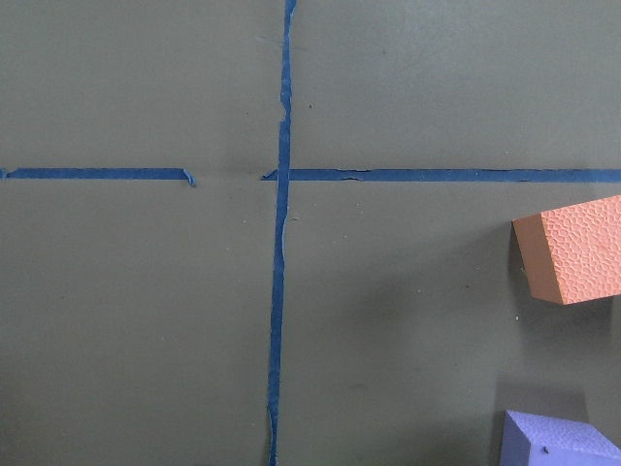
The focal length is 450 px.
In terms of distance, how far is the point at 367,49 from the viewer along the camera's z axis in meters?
0.37

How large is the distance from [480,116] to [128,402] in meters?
0.38

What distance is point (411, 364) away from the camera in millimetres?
352

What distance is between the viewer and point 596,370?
0.33 meters

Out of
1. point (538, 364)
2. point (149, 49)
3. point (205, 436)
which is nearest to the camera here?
point (538, 364)

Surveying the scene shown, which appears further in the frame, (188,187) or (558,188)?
(188,187)

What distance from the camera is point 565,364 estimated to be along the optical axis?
334 mm

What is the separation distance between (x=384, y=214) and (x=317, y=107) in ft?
0.35

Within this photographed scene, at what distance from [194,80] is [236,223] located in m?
0.13

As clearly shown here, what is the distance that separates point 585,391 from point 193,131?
37.4 centimetres

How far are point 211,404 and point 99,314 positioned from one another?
0.13 m

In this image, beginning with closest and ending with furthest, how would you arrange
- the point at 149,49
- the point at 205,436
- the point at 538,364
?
1. the point at 538,364
2. the point at 205,436
3. the point at 149,49

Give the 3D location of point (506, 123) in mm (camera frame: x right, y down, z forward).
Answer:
(152, -84, 349)

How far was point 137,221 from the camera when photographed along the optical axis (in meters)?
0.40

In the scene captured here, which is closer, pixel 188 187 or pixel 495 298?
pixel 495 298

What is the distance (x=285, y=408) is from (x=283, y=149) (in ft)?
0.70

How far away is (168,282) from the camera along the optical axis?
0.39 meters

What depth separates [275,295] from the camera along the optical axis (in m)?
0.37

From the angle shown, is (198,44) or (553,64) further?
(198,44)

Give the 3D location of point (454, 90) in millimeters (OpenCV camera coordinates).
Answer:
(114, -112, 357)

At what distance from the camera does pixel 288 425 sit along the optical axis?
36.6 cm

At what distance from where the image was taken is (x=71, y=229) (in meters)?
0.41

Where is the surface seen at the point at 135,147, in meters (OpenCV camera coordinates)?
(-0.157, -0.075, 0.399)
